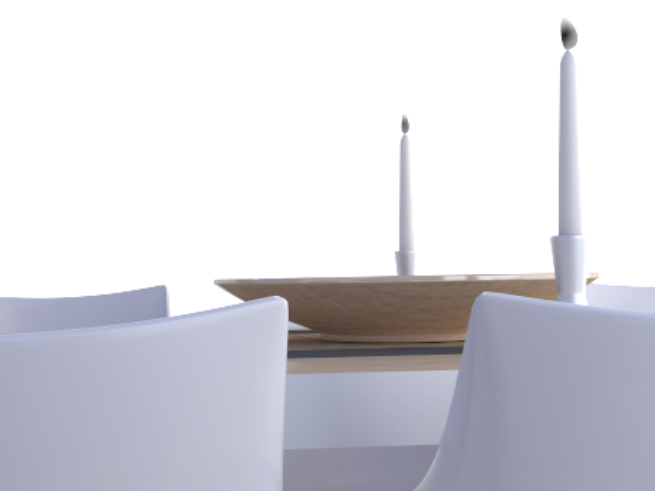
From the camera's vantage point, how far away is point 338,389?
114 centimetres

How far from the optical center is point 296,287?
57.8 inches

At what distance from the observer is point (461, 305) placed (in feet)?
4.84

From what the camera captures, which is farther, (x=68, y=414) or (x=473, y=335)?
(x=473, y=335)

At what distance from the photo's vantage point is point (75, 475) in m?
0.83

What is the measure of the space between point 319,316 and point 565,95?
411 millimetres

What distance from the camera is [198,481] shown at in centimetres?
87

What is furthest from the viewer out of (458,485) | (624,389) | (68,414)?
(458,485)

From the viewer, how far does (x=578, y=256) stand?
4.24 ft

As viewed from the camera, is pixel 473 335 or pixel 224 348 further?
pixel 473 335

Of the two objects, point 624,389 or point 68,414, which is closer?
point 68,414

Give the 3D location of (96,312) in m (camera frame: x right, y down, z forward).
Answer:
(-0.43, 0.13, 2.36)

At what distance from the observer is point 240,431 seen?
882 mm

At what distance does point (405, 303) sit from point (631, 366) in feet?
1.92

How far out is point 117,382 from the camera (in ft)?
2.72

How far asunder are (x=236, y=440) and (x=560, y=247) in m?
0.53

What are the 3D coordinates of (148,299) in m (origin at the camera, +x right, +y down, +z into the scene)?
(-0.33, 0.10, 2.35)

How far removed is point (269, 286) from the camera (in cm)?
149

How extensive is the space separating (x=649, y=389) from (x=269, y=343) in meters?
0.26

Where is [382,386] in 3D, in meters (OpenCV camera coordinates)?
(0.05, 0.13, 1.14)

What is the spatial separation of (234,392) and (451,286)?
0.60m

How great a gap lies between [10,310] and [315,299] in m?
1.04

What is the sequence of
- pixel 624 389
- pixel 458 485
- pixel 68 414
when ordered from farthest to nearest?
pixel 458 485 → pixel 624 389 → pixel 68 414
